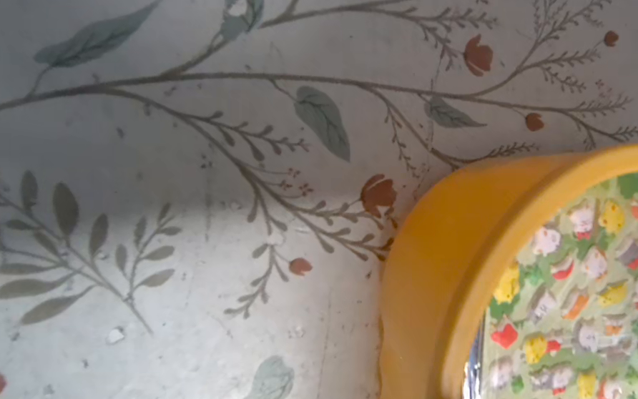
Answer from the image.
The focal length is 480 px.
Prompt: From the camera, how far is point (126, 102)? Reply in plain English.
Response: About 5in from the camera.

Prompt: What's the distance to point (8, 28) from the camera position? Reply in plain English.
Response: 5in or so.

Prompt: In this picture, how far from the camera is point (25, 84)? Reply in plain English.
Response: Depth: 5in.

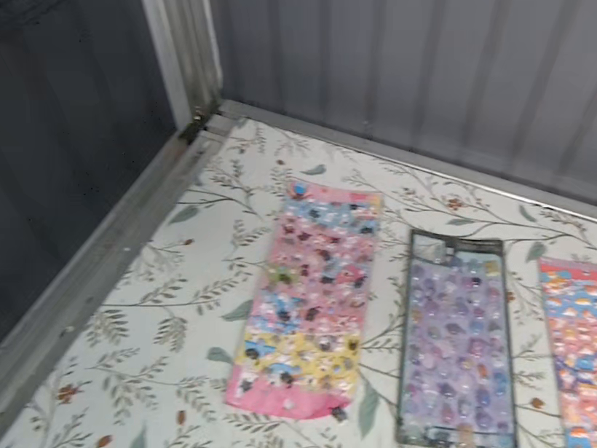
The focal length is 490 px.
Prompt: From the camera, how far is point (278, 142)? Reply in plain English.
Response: About 22in from the camera.

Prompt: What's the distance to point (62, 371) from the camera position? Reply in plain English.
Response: 16in or so.

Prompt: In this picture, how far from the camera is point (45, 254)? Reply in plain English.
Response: Depth: 20in.

